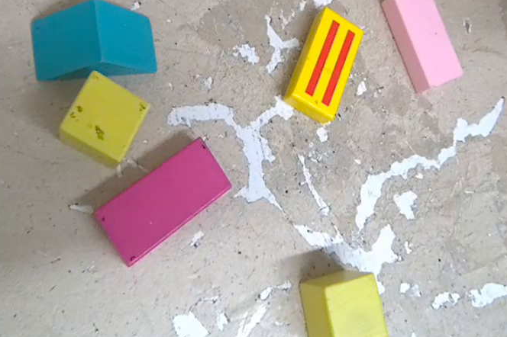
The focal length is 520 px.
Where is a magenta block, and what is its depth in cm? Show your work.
Location: (163, 200)
Endpoints: (110, 240), (218, 164)
Span in the image = √((218 − 110)² + (240 − 164)²) = 132 px
Physical span ≈ 6.0 cm
Depth = focal length × physical span ÷ span in the image = 520 × 6.0 ÷ 132 = 23.6 cm
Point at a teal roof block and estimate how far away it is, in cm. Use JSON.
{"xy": [92, 38], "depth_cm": 23.7}
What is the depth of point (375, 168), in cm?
30.7
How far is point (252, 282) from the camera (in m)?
0.266
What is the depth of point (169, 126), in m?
0.268
